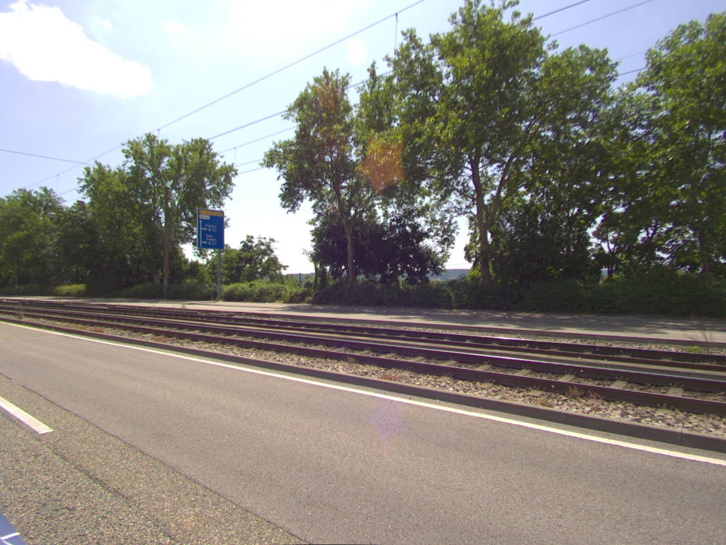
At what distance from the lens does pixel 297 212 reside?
111ft

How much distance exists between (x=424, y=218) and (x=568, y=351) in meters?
21.6

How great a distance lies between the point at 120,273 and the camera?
5151cm

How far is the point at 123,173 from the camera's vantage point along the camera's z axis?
48683 mm

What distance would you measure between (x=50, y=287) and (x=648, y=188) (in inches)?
2982

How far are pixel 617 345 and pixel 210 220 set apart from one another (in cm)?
3476

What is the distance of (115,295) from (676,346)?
2156 inches

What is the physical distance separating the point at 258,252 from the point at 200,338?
37502 mm

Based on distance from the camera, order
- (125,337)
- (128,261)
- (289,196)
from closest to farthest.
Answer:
1. (125,337)
2. (289,196)
3. (128,261)

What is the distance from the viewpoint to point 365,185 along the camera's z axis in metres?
26.0

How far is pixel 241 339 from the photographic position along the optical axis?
12.3m

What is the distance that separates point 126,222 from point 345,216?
28473 millimetres

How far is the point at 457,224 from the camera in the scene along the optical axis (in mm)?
29657

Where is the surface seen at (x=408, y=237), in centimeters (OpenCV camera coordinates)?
(300, -228, 3053)

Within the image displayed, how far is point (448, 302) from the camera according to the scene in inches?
1023

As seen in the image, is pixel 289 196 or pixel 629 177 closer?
pixel 629 177

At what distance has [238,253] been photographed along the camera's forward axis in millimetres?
48213

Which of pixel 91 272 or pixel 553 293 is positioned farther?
pixel 91 272

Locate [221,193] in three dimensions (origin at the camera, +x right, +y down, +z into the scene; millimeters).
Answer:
(-15318, -8326, 47968)

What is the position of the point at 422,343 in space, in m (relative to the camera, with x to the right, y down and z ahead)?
(1.35, 1.58, 10.52)

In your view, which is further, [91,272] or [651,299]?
[91,272]

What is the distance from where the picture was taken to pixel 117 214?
4817 centimetres

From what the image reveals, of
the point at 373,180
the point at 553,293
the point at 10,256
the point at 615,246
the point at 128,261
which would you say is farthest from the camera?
the point at 10,256
